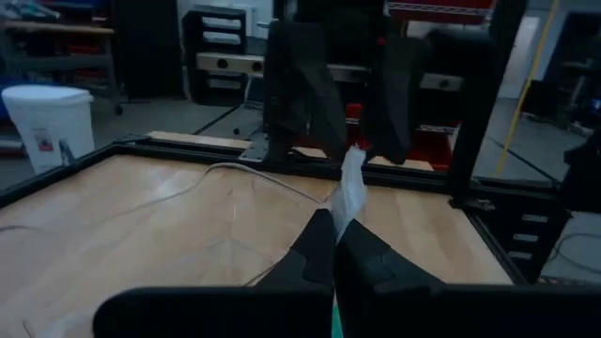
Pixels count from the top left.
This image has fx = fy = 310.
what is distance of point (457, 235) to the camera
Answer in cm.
~48cm
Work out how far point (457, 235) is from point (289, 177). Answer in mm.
~320mm
